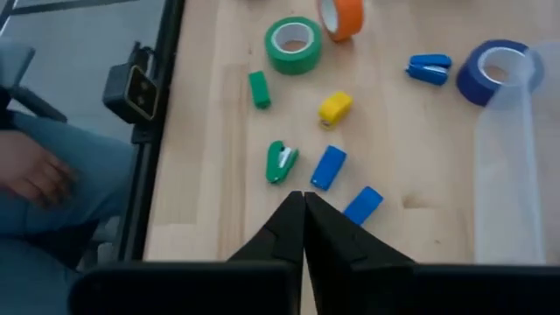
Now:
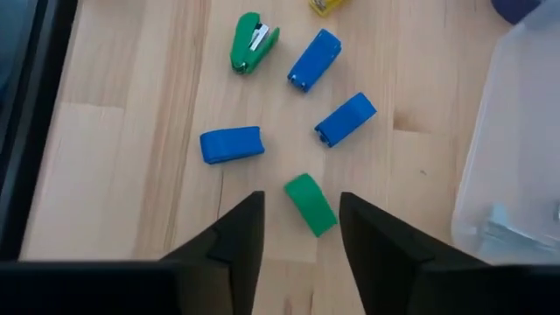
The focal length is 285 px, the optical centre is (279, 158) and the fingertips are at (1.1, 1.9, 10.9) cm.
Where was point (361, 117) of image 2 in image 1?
[372, 205]
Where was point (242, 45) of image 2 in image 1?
[273, 166]
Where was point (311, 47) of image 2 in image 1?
[322, 159]
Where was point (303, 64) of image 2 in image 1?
[319, 172]
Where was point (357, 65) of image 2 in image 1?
[362, 162]
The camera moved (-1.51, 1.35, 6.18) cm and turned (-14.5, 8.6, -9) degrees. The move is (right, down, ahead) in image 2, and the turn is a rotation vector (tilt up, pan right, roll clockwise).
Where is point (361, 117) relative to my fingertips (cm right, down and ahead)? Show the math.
Match in image 1: (372, 205)
Lens distortion: small
Without the rotation = (372, 205) rotated by (14.5, -8.6, 9) degrees = (323, 142)
Disparity in x = 323 - 361 = -38 px
Pixels from centre = 323 - 279 = 44 px
Depth = (focal length * move right - pixels from centre * move ahead) / disparity = (285 * (-1.51) - 44 * 6.18) / (-38) = (-430.35 - 271.92) / (-38) = -702.27 / (-38) = 18.5 cm
Right of the camera = (x - centre x) * depth / focal length = (361 - 279) * 18.5 / 285 = 5.3 cm
Down from the camera = (y - centre y) * depth / focal length = (117 - 158) * 18.5 / 285 = -2.7 cm
From the fingertips = (right, down, depth) - fingertips = (5.3, -2.7, 18.5) - (1.1, 1.9, 10.9) = (4.2, -4.6, 7.6) cm
Between the fingers? no
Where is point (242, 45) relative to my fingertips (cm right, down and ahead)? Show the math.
Match in image 1: (273, 166)
Lens distortion: small
Without the rotation = (273, 166) rotated by (14.5, -8.6, 9) degrees = (234, 88)
Disparity in y = 88 - 45 = 43 px
Pixels from centre = 88 - 158 = -70 px
Depth = (focal length * move down - pixels from centre * move ahead) / disparity = (285 * 1.35 - (-70) * 6.18) / 43 = (384.75 - (-432.6)) / 43 = 817.35 / 43 = 19.0 cm
Right of the camera = (x - centre x) * depth / focal length = (242 - 279) * 19.0 / 285 = -2.5 cm
Down from the camera = (y - centre y) * depth / focal length = (45 - 158) * 19.0 / 285 = -7.5 cm
From the fingertips = (right, down, depth) - fingertips = (-2.5, -7.5, 19.0) - (1.1, 1.9, 10.9) = (-3.6, -9.4, 8.1) cm
Between the fingers? no
